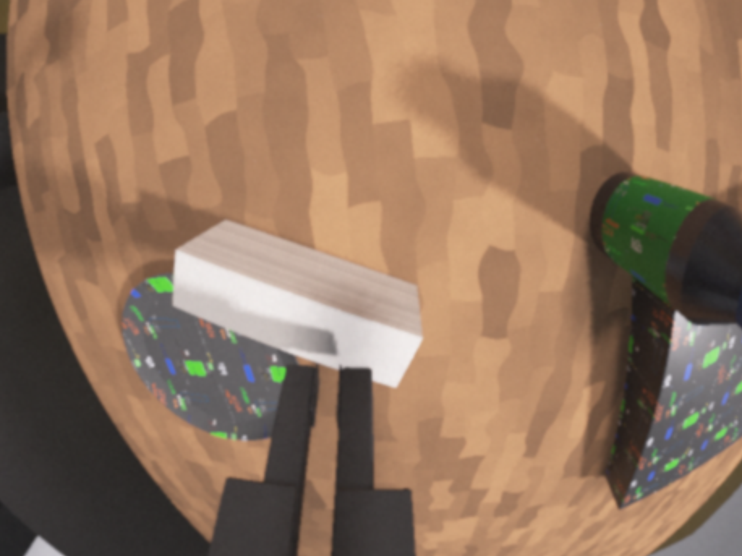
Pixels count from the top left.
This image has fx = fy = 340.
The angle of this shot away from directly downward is 24°.
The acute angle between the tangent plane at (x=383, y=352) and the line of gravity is 90°.
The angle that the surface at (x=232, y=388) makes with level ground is 0°.
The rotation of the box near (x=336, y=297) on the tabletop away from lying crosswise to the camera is 19°.
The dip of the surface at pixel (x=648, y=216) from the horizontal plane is 90°.
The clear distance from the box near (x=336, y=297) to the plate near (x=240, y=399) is 5 millimetres.
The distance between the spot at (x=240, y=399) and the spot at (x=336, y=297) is 153 millimetres.
